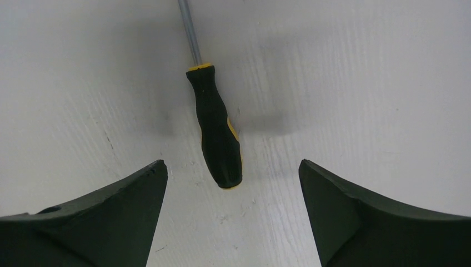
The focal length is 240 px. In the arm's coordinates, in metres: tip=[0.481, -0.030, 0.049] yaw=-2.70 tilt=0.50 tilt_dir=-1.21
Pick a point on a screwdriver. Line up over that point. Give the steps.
Screwdriver: at (220, 138)
Spot straight below the gripper: (233, 160)
Error right in the picture ~ -0.008 m
Error up in the picture ~ 0.015 m
Picture right, in the arm's axes = (cos(yaw), sin(yaw)) = (cos(-2.70), sin(-2.70)) = (-0.904, -0.427)
Picture up, in the arm's axes = (-sin(yaw), cos(yaw)) = (0.427, -0.904)
Move = error right * picture right + error up * picture up = -0.008 * (-0.904, -0.427) + 0.015 * (0.427, -0.904) = (0.014, -0.010) m
New position = tip + move = (0.481, -0.030) + (0.014, -0.010) = (0.495, -0.040) m
Distance to move = sqrt(0.014**2 + (-0.010)**2) = 0.017 m
Lined up already (within 0.02 m)? 0.017 < 0.02, so yes
